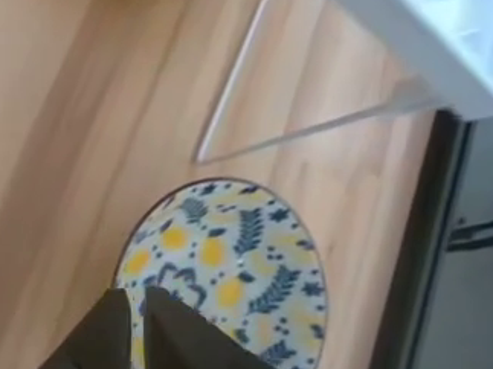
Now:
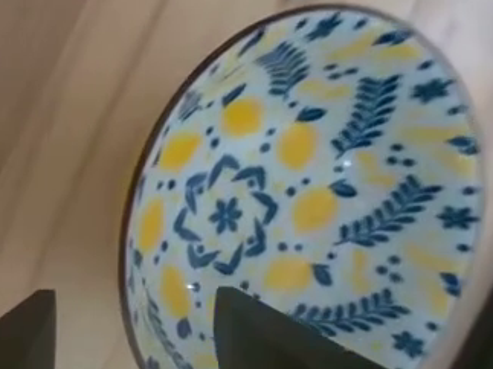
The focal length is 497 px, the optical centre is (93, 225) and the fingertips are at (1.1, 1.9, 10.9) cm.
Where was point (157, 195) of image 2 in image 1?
[126, 291]
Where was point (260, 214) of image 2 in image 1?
[195, 298]
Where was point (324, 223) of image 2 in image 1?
[237, 301]
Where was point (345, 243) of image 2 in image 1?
[253, 313]
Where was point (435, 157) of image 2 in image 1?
[292, 253]
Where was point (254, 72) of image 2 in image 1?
[176, 212]
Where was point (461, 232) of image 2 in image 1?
[317, 298]
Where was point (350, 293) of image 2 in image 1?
[260, 346]
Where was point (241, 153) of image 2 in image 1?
[177, 260]
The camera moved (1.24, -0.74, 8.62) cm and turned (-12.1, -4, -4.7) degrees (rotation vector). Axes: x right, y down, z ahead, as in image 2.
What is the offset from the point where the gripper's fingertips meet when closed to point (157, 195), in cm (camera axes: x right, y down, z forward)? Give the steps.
In image 1: (126, 291)
Lens distortion: small
Corrected for the turn = (126, 291) rotated by (12.1, 4, 4.7) degrees = (160, 190)
Shift in y = 190 - 195 = -5 px, too small to triangulate
Estimated depth: about 15.7 cm
Right of the camera = (x - centre x) * depth / focal length = (157 - 93) * 15.7 / 497 = 2.0 cm
Down from the camera = (y - centre y) * depth / focal length = (195 - 225) * 15.7 / 497 = -0.9 cm
Offset = (right, down, depth) - fingertips = (2.0, -0.9, 15.7) - (1.1, 1.9, 10.9) = (0.9, -2.8, 4.8) cm
Between the fingers? no
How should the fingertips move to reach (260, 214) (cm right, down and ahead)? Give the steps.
In image 1: (195, 298)
Lens distortion: small
Corrected for the turn = (195, 298) rotated by (12.1, 4, 4.7) degrees = (228, 202)
Shift in x = 228 - 260 = -32 px
Pixels from centre = 228 - 93 = 135 px
Depth = (focal length * move right - pixels from centre * move ahead) / shift = (497 * 1.24 - 135 * 8.62) / (-32) = (616.28 - 1163.7) / (-32) = -547.42 / (-32) = 17.1 cm
Right of the camera = (x - centre x) * depth / focal length = (260 - 93) * 17.1 / 497 = 5.7 cm
Down from the camera = (y - centre y) * depth / focal length = (214 - 225) * 17.1 / 497 = -0.4 cm
Offset = (right, down, depth) - fingertips = (5.7, -0.4, 17.1) - (1.1, 1.9, 10.9) = (4.6, -2.3, 6.2) cm
Between the fingers? no
